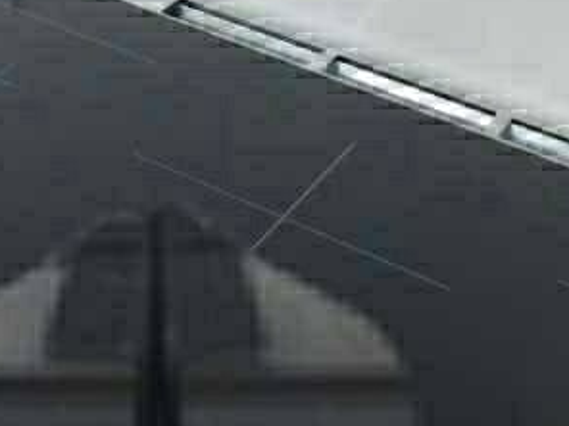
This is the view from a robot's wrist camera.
Can you tell how far the spot at x=481, y=177 is from the camera?
A) 633 mm B) 888 mm
B
Tell me if the spot at x=256, y=89 is beyond 1400 mm from the camera.
A) No B) Yes
A
How far back from the lens is the spot at x=277, y=112?
A) 922 mm B) 501 mm C) 1697 mm
A
please estimate depth for the spot at x=66, y=139
A) 516 mm B) 861 mm C) 1436 mm
B
